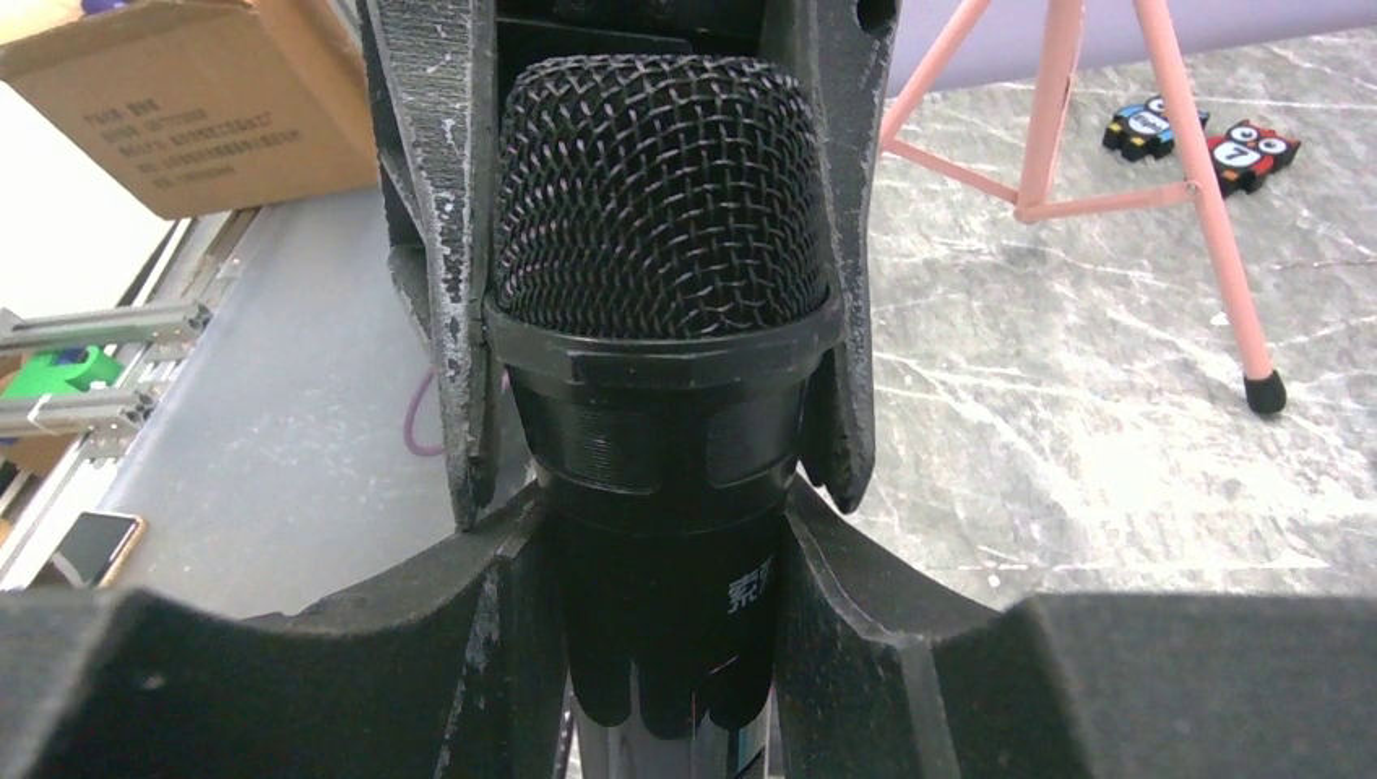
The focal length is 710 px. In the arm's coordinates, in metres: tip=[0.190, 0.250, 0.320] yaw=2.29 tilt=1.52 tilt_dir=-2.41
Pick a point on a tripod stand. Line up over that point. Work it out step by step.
Tripod stand: at (1197, 190)
Where the gripper would land: (674, 474)
Gap right in the picture ≈ 0.254 m
Gap up in the picture ≈ 0.256 m
Picture right, in the arm's axes = (cos(yaw), sin(yaw)) = (cos(2.29), sin(2.29)) = (-0.659, 0.752)
Picture up, in the arm's axes = (-sin(yaw), cos(yaw)) = (-0.752, -0.659)
Move = gap right × picture right + gap up × picture up = 0.254 × (-0.659, 0.752) + 0.256 × (-0.752, -0.659) = (-0.360, 0.022) m
Goal = tip + move = (0.190, 0.250) + (-0.360, 0.022) = (-0.170, 0.272) m
Length of the move = √((-0.360)² + 0.022²) = 0.361 m
Lined up already (within 0.02 m)? 0.361 ≥ 0.02, so no
